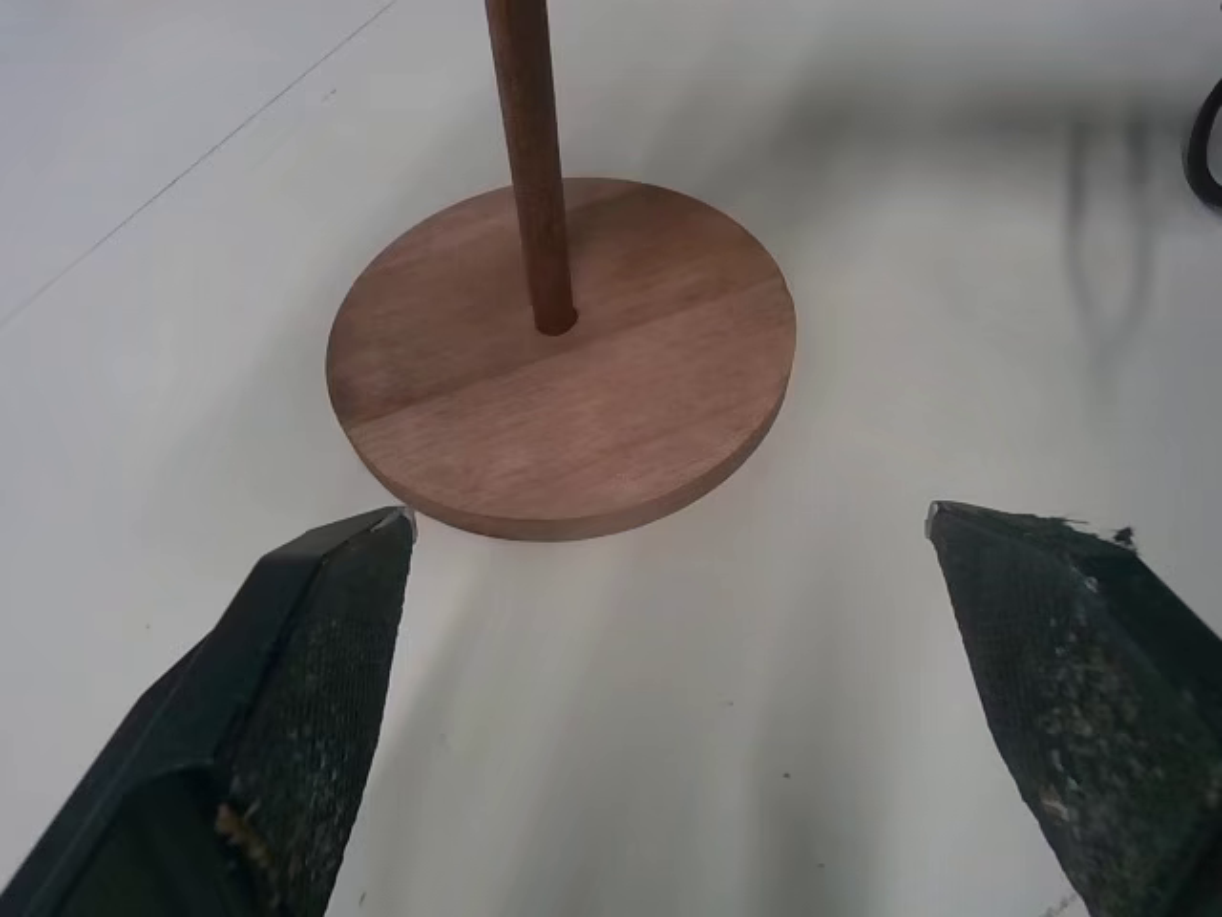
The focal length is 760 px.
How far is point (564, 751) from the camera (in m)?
0.164
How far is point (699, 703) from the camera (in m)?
0.168
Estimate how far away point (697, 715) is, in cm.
16.7
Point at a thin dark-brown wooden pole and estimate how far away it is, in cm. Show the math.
Position in the image: (548, 287)
Edge pixels: (509, 169), (561, 164)
Apparent size = sqrt((561 - 509)^2 + (169 - 164)^2) = 52 px
Actual size ≈ 1.3 cm
Depth = focal length * actual size / apparent size = 760 * 1.3 / 52 = 19.0 cm
